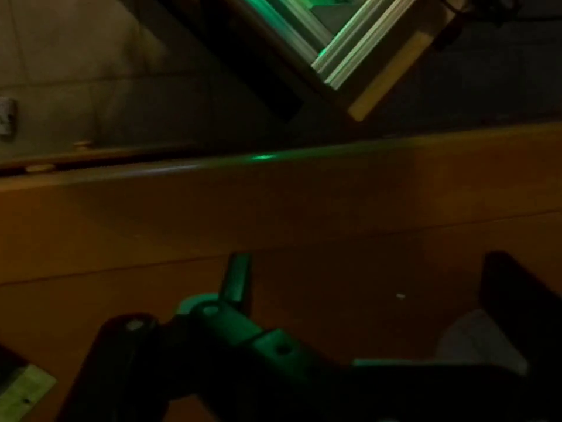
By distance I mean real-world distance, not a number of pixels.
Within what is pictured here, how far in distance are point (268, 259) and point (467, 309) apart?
21.2cm

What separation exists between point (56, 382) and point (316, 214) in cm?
28.5

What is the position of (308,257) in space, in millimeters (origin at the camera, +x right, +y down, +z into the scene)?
(26, 44, 402)

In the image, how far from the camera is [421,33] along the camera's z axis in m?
0.468

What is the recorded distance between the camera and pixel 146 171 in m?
0.370

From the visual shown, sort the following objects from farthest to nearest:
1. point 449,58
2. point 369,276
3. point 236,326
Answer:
point 449,58 > point 369,276 > point 236,326

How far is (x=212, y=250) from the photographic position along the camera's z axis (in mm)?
389

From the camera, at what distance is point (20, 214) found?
364mm

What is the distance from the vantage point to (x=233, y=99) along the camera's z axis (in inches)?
48.63

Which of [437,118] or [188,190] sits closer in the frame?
[188,190]

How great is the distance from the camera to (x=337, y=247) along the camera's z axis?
0.403 metres

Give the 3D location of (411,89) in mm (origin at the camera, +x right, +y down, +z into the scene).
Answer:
(360, -334, 1179)

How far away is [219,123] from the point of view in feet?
4.091

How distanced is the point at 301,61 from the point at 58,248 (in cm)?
29.0

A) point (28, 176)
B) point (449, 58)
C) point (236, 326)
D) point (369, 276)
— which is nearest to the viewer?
point (236, 326)

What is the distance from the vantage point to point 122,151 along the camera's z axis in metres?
0.930

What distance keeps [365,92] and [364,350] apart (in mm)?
276

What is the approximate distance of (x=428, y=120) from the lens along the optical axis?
1.201 meters

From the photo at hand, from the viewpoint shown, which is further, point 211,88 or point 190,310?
point 211,88

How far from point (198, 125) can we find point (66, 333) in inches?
36.46

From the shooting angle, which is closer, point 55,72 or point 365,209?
point 365,209

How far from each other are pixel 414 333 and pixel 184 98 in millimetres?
993

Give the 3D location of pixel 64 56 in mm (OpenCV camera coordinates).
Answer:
(-585, -417, 1170)
